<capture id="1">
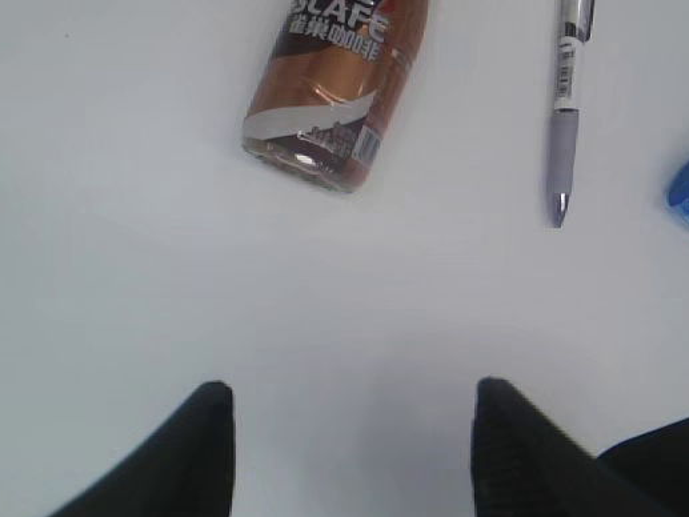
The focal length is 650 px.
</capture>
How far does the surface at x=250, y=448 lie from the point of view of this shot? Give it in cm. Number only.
31.5

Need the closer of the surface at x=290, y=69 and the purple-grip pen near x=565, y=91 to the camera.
surface at x=290, y=69

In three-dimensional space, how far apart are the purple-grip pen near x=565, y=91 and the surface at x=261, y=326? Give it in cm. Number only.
18.1

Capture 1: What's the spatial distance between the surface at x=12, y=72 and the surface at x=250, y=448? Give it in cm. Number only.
20.7

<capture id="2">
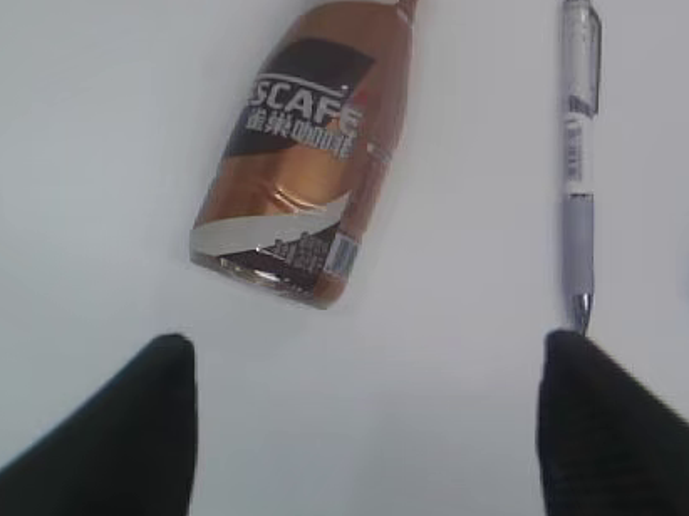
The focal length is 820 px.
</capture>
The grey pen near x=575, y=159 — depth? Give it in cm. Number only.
32.6

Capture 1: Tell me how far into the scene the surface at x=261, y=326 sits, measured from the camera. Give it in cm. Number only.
31.3

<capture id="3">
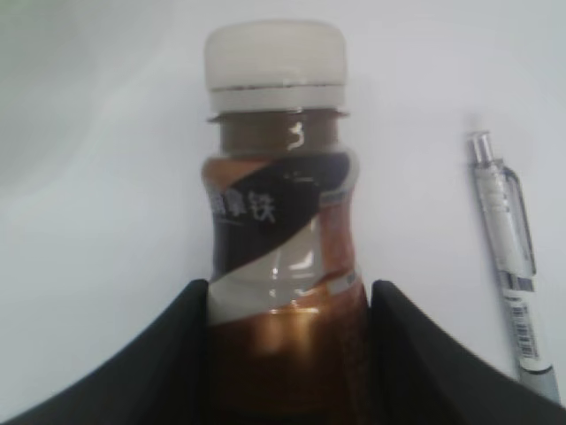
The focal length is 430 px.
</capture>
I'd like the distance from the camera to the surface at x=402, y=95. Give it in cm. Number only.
16.8

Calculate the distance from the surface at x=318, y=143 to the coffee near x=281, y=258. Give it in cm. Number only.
2.6

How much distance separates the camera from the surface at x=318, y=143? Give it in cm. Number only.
9.6

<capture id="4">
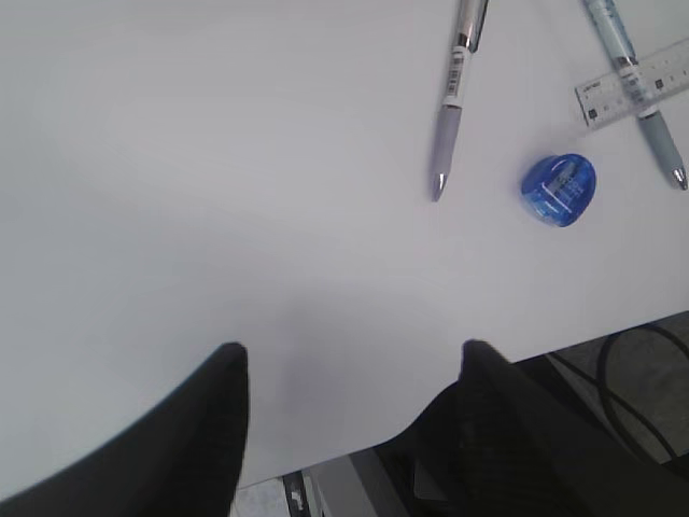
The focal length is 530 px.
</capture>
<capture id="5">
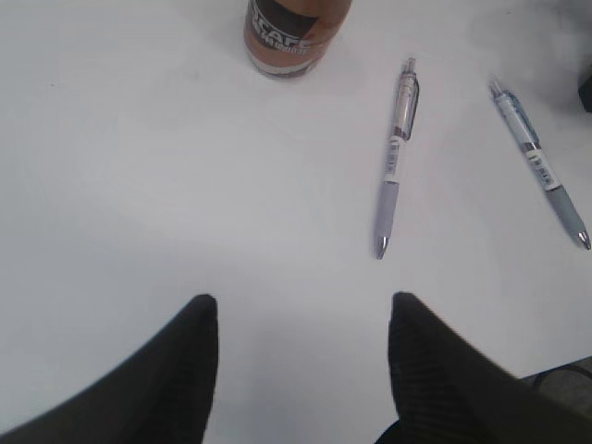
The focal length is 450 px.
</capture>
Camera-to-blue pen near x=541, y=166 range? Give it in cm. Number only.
33.8

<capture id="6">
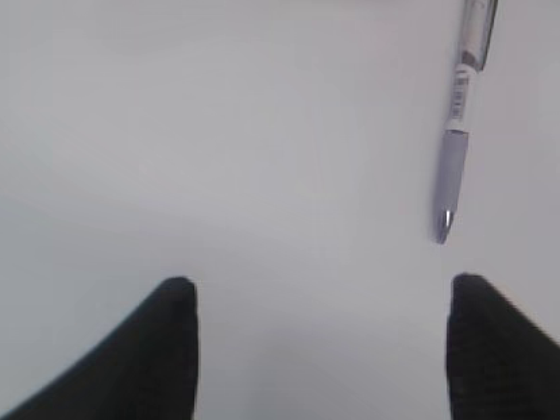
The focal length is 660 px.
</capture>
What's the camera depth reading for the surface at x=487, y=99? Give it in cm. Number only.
31.3

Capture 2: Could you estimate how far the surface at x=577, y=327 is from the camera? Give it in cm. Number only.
32.8

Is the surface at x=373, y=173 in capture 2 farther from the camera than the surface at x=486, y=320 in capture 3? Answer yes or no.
yes

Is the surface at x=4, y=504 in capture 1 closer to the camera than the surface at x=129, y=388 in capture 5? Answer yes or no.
no

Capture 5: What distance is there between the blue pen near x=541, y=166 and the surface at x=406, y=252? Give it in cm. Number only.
12.4

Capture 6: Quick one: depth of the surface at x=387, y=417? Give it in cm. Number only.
30.4

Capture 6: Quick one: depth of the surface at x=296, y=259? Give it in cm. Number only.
29.8

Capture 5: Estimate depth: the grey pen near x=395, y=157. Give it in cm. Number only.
31.2

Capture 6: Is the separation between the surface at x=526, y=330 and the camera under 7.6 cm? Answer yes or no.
no

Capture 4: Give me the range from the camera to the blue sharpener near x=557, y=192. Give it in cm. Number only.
31.5

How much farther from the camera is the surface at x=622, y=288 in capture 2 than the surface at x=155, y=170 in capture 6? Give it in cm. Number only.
4.4

